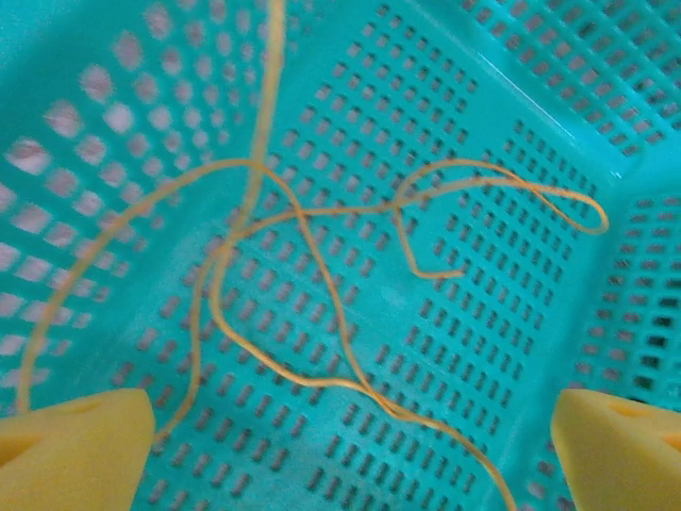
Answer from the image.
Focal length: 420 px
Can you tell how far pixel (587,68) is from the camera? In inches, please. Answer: 8.5in
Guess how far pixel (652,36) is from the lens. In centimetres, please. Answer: 19.4cm
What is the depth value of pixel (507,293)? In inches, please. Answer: 8.7in
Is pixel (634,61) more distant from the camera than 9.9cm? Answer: yes
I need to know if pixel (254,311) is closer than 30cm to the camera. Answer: yes
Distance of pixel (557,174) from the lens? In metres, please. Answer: 0.242m
